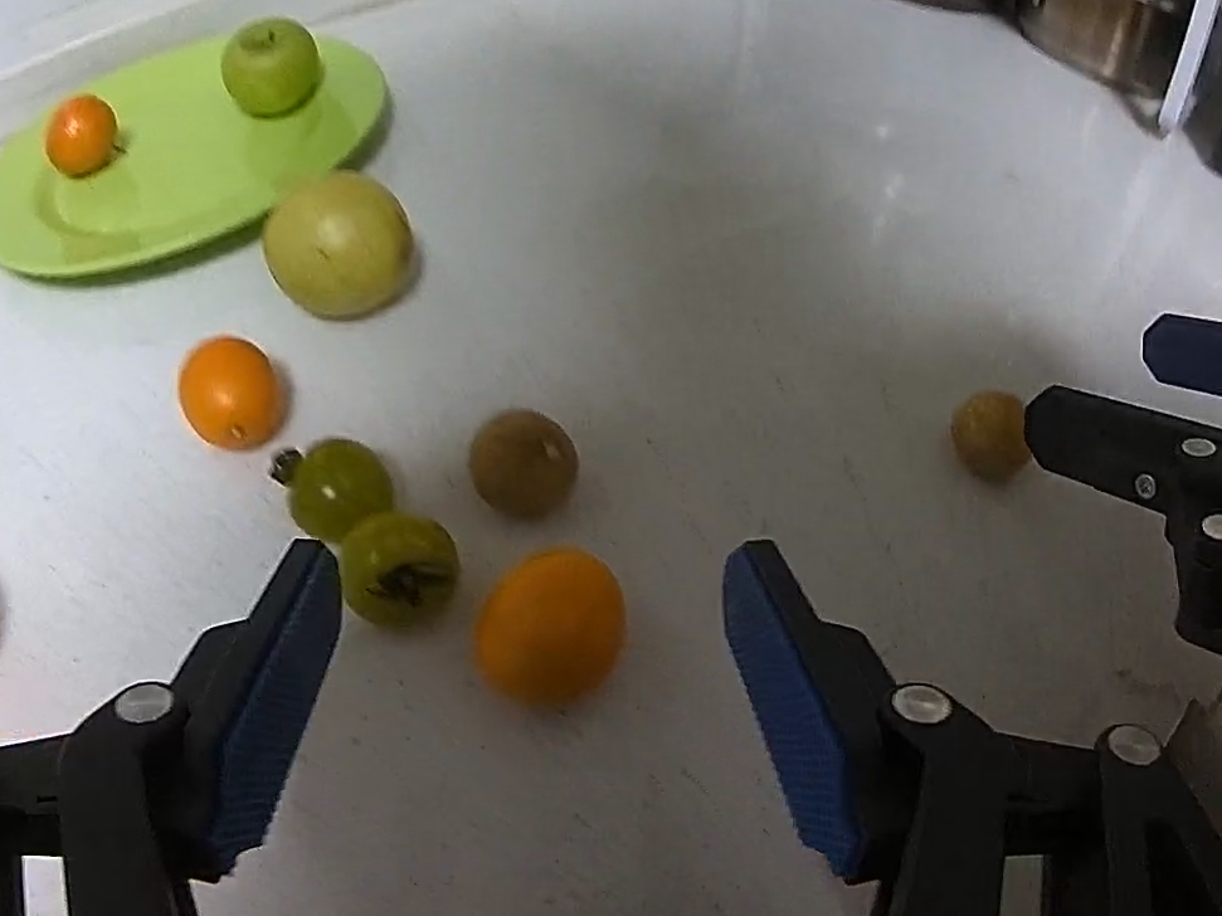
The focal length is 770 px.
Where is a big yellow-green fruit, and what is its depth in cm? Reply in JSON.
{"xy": [340, 237], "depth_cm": 23.9}
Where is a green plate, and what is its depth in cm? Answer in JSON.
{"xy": [194, 174], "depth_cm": 33.6}
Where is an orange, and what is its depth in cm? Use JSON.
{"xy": [550, 623], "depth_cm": 15.9}
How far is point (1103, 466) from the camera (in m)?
0.120
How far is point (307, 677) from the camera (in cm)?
9.4
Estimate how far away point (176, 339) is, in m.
0.263
